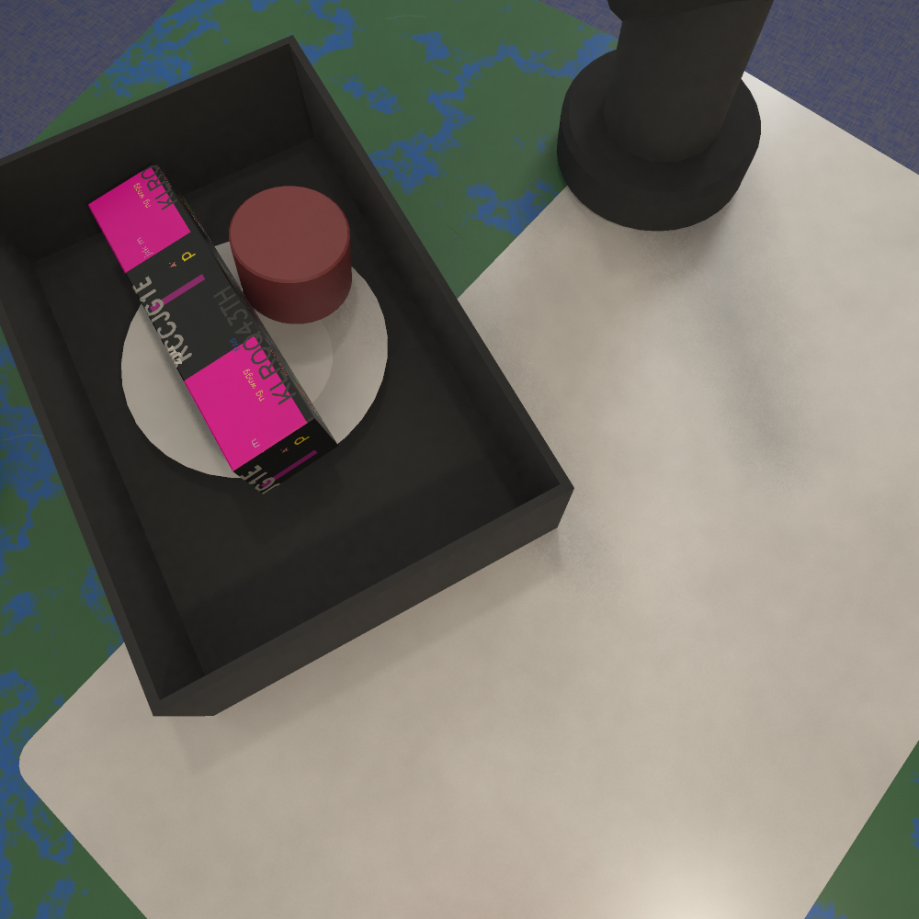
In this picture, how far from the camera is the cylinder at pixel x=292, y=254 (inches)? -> Approximately 15.2 inches.
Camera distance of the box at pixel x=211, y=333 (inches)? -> Approximately 14.8 inches.
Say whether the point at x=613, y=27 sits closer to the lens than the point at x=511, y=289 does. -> No.
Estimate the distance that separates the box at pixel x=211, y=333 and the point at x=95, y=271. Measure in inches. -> Approximately 5.5 inches.
